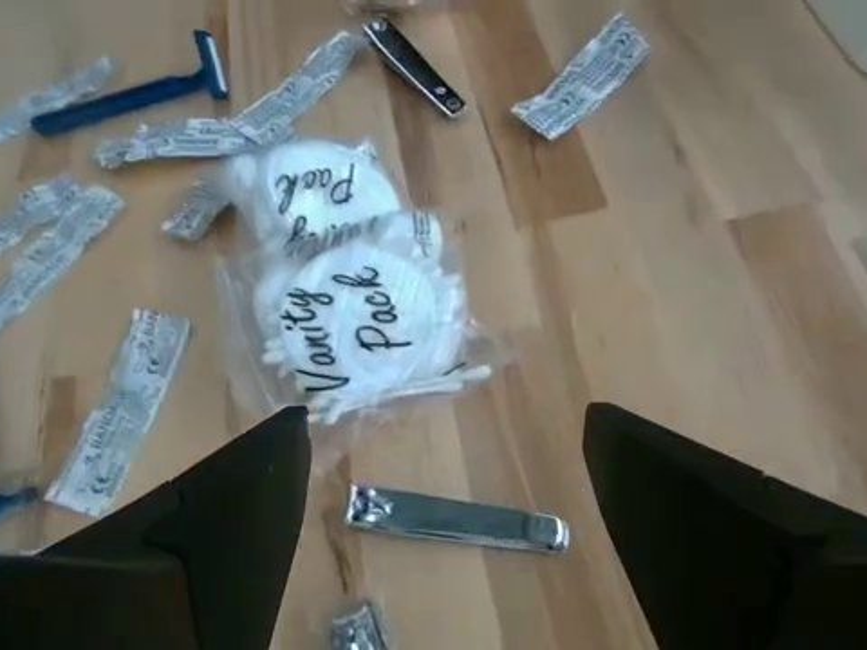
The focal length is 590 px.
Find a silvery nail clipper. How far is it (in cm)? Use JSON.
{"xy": [457, 520], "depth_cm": 20.7}
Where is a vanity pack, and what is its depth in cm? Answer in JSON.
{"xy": [356, 325], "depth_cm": 21.6}
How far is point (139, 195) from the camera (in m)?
0.306
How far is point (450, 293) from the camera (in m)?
0.218
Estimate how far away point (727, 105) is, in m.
0.281
